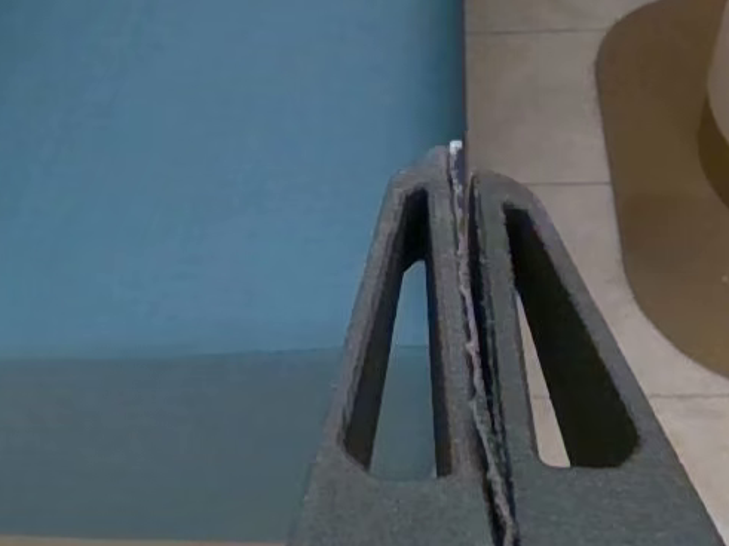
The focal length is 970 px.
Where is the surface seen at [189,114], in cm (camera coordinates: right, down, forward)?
(-13.7, -12.3, 74.8)

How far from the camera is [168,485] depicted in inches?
30.78

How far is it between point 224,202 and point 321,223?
0.240 ft

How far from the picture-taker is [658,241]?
116.6cm

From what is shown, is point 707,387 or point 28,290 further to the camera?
point 707,387

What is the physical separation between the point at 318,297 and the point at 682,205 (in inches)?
28.00

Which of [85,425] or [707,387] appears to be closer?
[85,425]

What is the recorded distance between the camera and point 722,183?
1.187 metres

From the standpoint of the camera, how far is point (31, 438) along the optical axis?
0.723 metres

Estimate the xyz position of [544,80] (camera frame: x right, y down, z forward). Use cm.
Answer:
(24.8, -27.0, 134.5)

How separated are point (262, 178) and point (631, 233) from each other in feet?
2.028

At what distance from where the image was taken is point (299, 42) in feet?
2.593

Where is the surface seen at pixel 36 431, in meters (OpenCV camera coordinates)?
(-0.241, 0.115, 0.714)

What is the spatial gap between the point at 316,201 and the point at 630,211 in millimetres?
627

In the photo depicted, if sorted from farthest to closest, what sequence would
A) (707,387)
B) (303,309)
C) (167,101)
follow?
(707,387) > (167,101) > (303,309)

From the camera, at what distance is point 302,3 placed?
0.819 meters

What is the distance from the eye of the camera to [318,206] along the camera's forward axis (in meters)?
0.681

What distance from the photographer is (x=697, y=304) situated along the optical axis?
110.9 cm

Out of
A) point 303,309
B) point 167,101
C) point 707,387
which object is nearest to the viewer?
point 303,309

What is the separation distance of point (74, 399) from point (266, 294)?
0.160 metres

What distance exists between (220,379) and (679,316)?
634mm

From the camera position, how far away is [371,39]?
78.8cm
